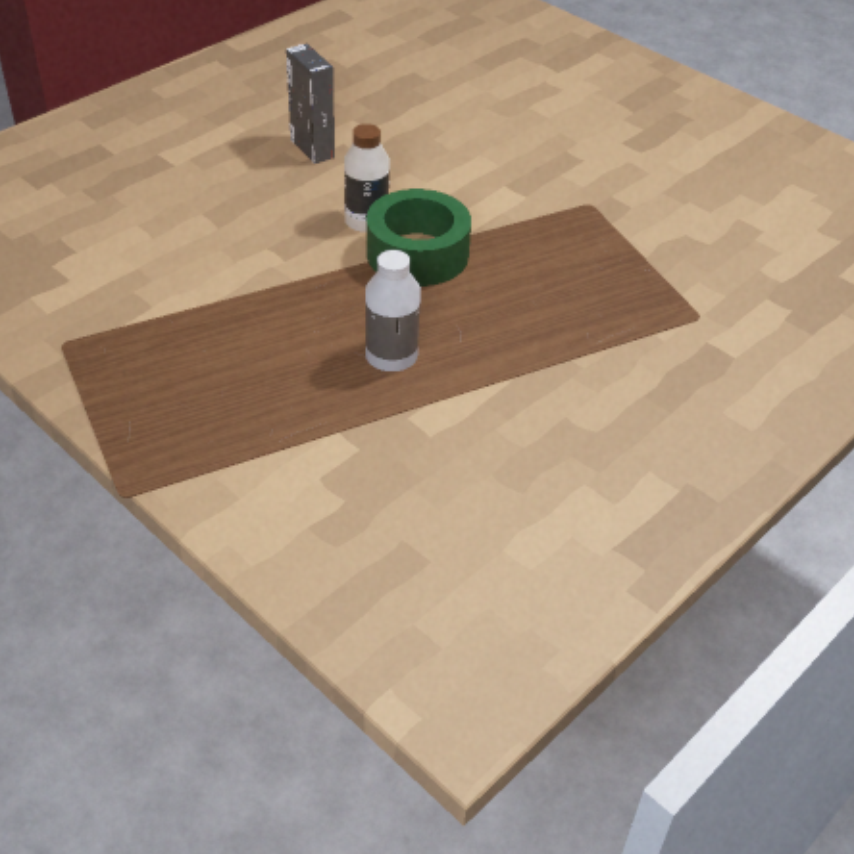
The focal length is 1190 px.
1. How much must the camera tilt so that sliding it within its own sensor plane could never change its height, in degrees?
45
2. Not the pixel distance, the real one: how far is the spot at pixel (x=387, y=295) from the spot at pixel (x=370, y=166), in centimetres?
23
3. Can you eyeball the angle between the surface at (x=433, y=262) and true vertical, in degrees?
0
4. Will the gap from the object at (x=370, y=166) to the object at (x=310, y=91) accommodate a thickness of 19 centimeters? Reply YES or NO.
NO
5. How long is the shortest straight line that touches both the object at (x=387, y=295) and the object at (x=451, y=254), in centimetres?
8
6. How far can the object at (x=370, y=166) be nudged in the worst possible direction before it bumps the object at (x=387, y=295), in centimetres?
18
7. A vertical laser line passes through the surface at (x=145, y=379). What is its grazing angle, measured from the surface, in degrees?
90
